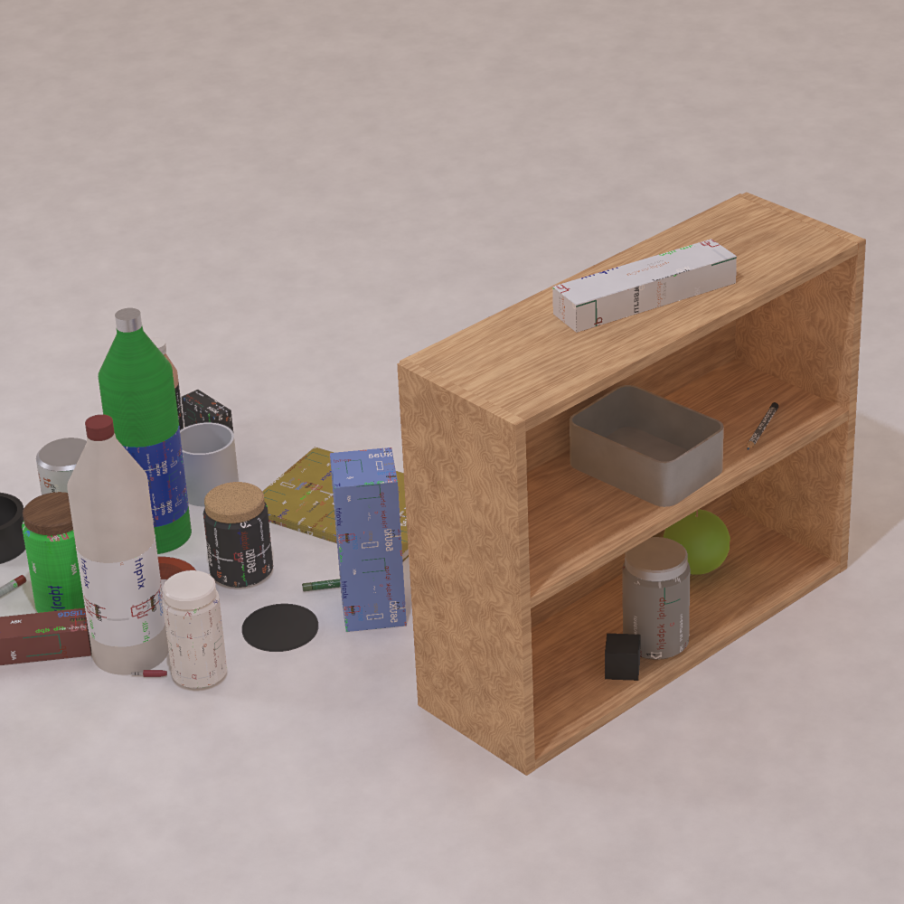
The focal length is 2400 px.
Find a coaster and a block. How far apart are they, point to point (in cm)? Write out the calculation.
Coaster: pixel (279, 627), depth ≈ 278.8 cm
Block: pixel (622, 656), depth ≈ 264.6 cm
Difference across the image ≈ 38.8 cm
Depth difference = 278.8 − 264.6 = 14.2 cm
Distance = √(difference across the image² + depth difference²) = √(38.8² + 14.2²) = 41.3 cm
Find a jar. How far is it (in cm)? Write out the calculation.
Location: (657, 597)
Edge pixels: (656, 537), (656, 659)
Size in pixels = 659 − 537 = 122 px
Real size ≈ 13.7 cm
Distance = focal length × real size ÷ size in pixels = 2400 × 13.7 ÷ 122 = 269.5 cm
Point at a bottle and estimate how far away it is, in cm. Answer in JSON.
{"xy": [147, 423], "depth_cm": 283.6}
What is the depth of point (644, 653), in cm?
268.4
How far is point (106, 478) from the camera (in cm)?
260.5
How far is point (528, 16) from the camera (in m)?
4.34
